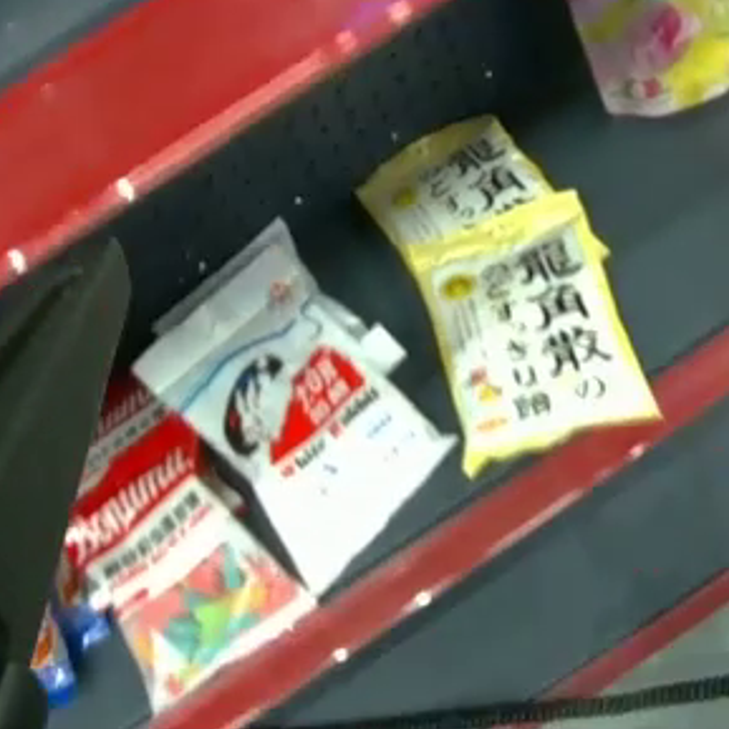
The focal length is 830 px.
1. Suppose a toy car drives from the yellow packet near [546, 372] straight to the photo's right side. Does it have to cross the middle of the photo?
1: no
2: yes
1
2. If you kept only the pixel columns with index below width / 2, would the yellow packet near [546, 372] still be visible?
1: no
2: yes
1
